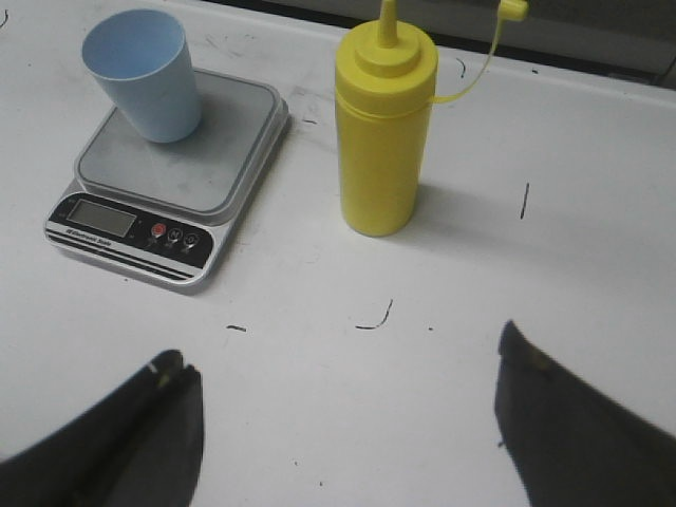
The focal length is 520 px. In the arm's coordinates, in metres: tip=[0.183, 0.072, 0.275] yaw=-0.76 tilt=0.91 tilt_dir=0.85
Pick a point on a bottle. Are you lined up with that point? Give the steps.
Bottle: pixel (386, 57)
Going straight down, the gripper lands at: (367, 499)
Gap right in the image ≈ 0.021 m
Gap up in the image ≈ 0.202 m
Image right, in the arm's axes = (cos(yaw), sin(yaw)) = (cos(-0.76), sin(-0.76)) = (0.725, -0.689)
Image up, in the arm's axes = (-sin(yaw), cos(yaw)) = (0.689, 0.725)
Move = gap right · image right + gap up · image up = 0.021 · (0.725, -0.689) + 0.202 · (0.689, 0.725) = (0.154, 0.132) m
Target = tip + move = (0.183, 0.072) + (0.154, 0.132) = (0.337, 0.204) m
Length of the move = √(0.154² + 0.132²) = 0.203 m
Lined up (within 0.02 m)? 0.203 ≥ 0.02, so no
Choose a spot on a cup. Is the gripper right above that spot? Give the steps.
Cup: pixel (134, 52)
Going straight down, the gripper lands at: (367, 499)
Gap right in the image ≈ -0.168 m
Gap up in the image ≈ 0.309 m
Image right, in the arm's axes = (cos(yaw), sin(yaw)) = (cos(-0.76), sin(-0.76)) = (0.725, -0.689)
Image up, in the arm's axes = (-sin(yaw), cos(yaw)) = (0.689, 0.725)
Move = gap right · image right + gap up · image up = -0.168 · (0.725, -0.689) + 0.309 · (0.689, 0.725) = (0.091, 0.340) m
Target = tip + move = (0.183, 0.072) + (0.091, 0.340) = (0.274, 0.412) m
Length of the move = √(0.091² + 0.340²) = 0.352 m
Lined up (within 0.02 m)? 0.352 ≥ 0.02, so no
